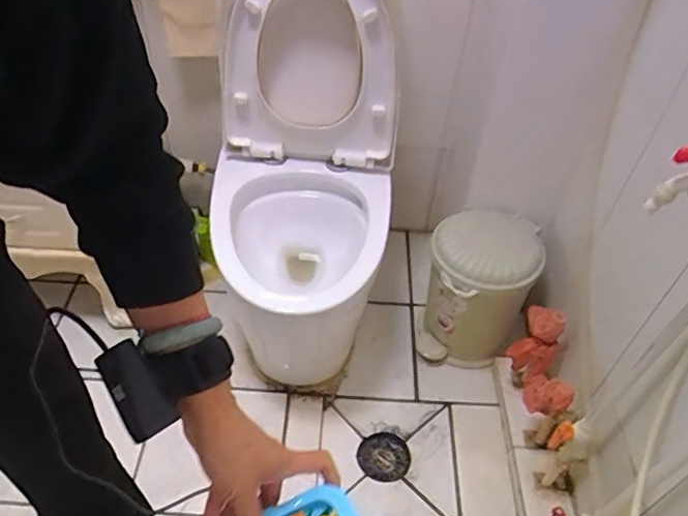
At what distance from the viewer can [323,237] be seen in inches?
52.90

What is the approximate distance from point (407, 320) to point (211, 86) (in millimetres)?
737

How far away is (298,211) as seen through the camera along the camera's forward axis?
4.366ft

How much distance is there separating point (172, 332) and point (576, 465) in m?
0.959

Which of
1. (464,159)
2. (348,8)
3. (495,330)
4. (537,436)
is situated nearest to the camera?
(348,8)

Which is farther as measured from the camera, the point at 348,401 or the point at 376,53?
the point at 348,401

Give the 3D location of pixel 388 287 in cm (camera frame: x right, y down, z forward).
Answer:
(13.7, 9.4, 178.3)

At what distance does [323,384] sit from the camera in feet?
4.418

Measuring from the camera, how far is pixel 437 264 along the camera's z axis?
1.252 m

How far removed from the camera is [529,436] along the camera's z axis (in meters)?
1.242

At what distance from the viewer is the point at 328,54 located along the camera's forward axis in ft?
3.848

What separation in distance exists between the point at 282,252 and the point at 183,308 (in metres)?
0.918

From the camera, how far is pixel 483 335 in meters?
1.452

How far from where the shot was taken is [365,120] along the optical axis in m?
1.238

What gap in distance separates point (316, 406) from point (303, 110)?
0.662 meters

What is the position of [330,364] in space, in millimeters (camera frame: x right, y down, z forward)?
(-32, 254, 1357)

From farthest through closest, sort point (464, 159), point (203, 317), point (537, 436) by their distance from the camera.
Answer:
point (464, 159), point (537, 436), point (203, 317)

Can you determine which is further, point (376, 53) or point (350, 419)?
point (350, 419)

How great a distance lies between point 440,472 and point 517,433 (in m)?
0.197

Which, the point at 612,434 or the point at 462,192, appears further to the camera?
the point at 462,192

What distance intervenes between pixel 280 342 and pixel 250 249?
0.237m

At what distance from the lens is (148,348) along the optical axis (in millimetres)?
416

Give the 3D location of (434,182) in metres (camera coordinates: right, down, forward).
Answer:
(0.256, -0.214, 1.669)
